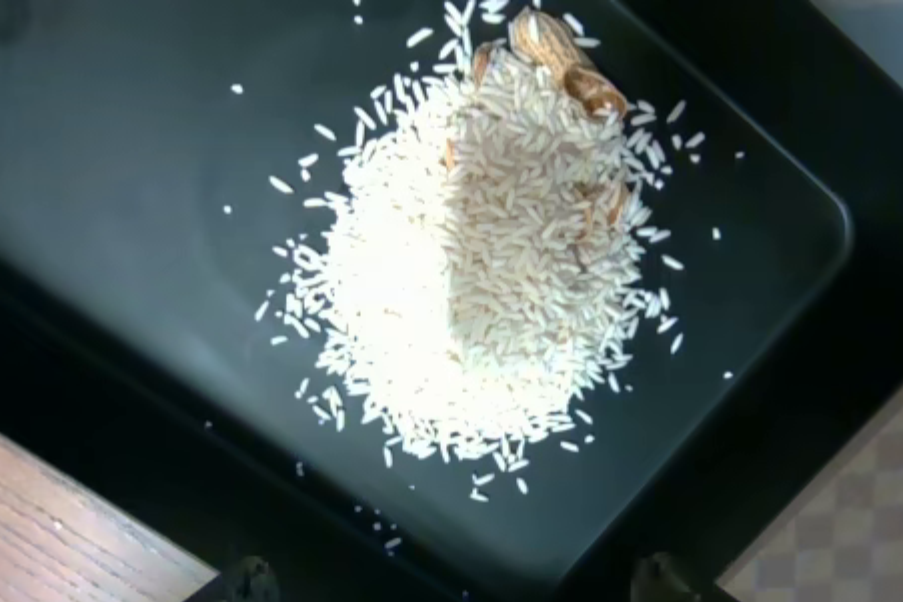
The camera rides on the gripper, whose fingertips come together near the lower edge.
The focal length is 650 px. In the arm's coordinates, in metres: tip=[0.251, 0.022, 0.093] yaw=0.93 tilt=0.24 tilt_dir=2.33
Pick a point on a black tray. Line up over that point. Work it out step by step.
Black tray: pixel (49, 181)
Where the gripper would land: (435, 399)
Gap right in the image ~ -0.107 m
Gap up in the image ~ 0.062 m
Image right, in the arm's axes = (cos(yaw), sin(yaw)) = (cos(0.93), sin(0.93)) = (0.598, 0.802)
Image up, in the arm's axes = (-sin(yaw), cos(yaw)) = (-0.802, 0.598)
Move = gap right * image right + gap up * image up = -0.107 * (0.598, 0.802) + 0.062 * (-0.802, 0.598) = (-0.114, -0.049) m
New position = tip + move = (0.251, 0.022) + (-0.114, -0.049) = (0.137, -0.027) m
Distance to move = sqrt((-0.114)**2 + (-0.049)**2) = 0.124 m
Lined up before moving (within 0.02 m)? 0.124 >= 0.02, so no
